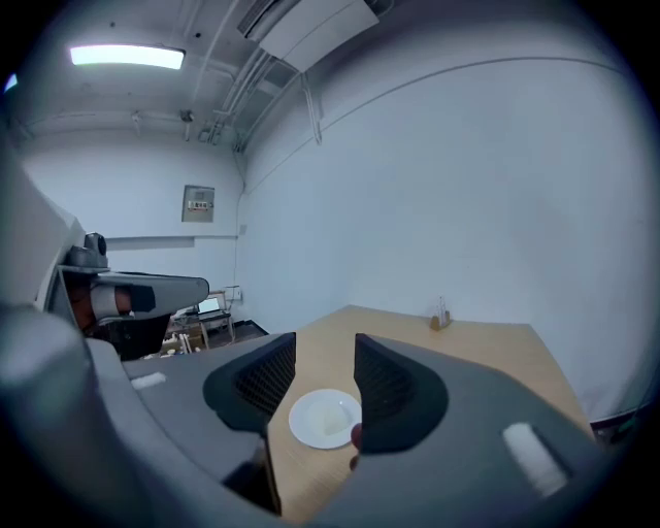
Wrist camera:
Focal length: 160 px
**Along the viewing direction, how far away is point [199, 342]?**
135.1 centimeters

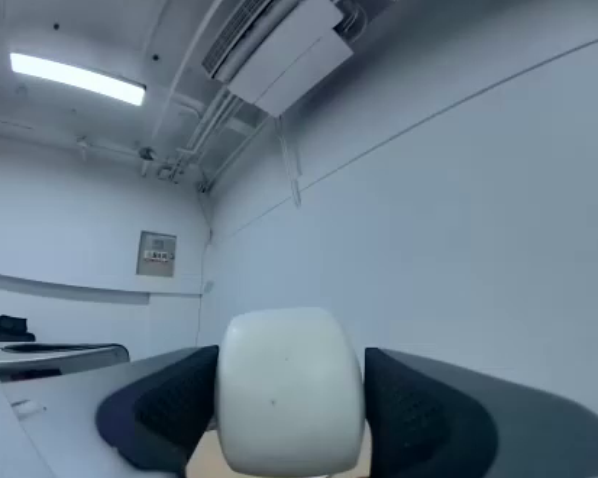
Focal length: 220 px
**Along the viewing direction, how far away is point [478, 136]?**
77.3 centimeters

